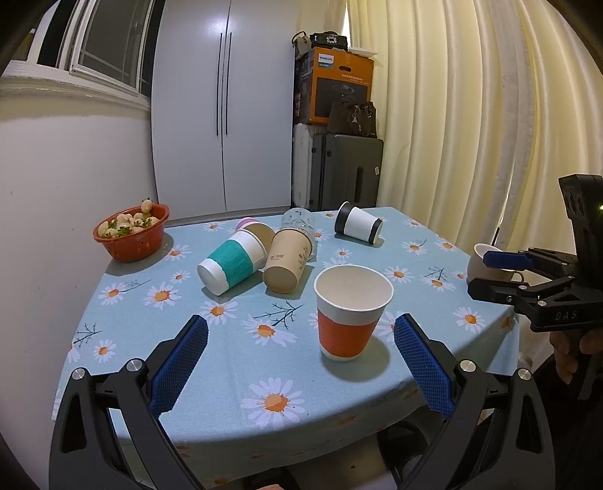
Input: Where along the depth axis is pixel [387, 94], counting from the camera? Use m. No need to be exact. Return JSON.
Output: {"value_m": 1.13}
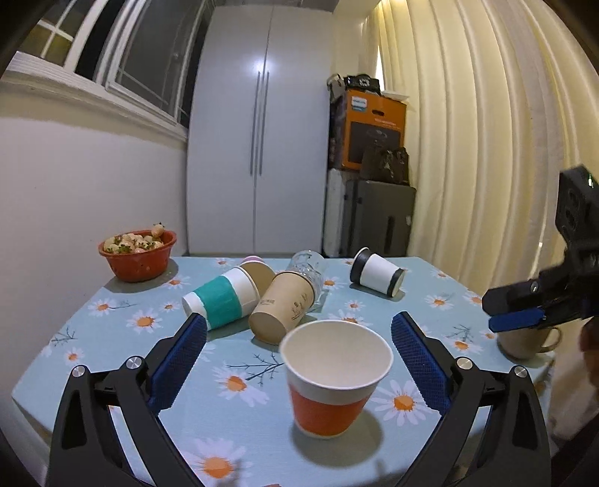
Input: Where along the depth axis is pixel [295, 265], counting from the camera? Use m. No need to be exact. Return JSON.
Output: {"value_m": 0.36}
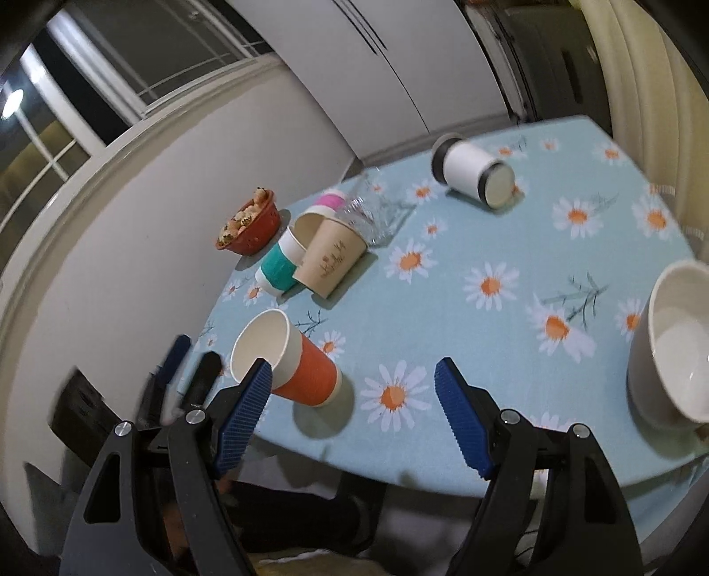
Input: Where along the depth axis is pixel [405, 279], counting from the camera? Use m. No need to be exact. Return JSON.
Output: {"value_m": 0.29}
